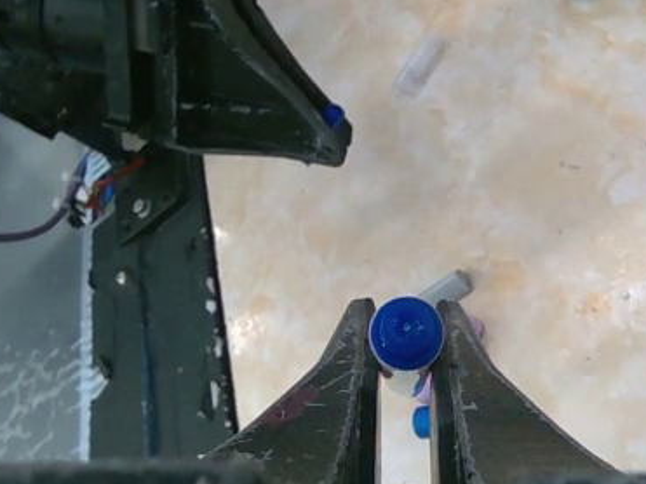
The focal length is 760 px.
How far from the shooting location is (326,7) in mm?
547

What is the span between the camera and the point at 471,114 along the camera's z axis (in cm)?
40.7

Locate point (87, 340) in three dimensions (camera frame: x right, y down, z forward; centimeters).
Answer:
(-16.3, 6.9, 56.3)

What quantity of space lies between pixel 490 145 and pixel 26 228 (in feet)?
1.552

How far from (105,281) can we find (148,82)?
0.868 ft

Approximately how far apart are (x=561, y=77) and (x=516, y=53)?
38 millimetres

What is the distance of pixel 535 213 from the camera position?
0.352m

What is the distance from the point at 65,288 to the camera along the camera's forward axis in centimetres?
61.6

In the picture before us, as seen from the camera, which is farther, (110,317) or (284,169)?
(110,317)

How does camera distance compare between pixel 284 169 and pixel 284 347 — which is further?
pixel 284 169

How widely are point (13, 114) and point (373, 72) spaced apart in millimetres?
252

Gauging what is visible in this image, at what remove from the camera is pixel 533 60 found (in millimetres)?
390

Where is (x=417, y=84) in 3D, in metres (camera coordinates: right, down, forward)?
(0.057, -0.094, 0.444)

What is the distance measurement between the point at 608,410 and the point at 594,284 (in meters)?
0.055

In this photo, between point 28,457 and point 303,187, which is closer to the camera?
point 303,187

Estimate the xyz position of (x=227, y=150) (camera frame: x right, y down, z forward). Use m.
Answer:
(-0.044, -0.044, 0.371)

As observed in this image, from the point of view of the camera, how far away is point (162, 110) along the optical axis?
35.4cm

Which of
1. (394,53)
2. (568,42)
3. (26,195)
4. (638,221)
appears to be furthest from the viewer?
(26,195)

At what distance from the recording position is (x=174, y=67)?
13.34 inches

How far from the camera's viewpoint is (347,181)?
0.454 meters

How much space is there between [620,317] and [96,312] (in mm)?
389

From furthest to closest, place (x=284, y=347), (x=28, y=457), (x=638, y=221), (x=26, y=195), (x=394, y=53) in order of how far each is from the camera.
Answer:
(x=26, y=195), (x=28, y=457), (x=394, y=53), (x=284, y=347), (x=638, y=221)

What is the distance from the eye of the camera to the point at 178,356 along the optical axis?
0.493 meters
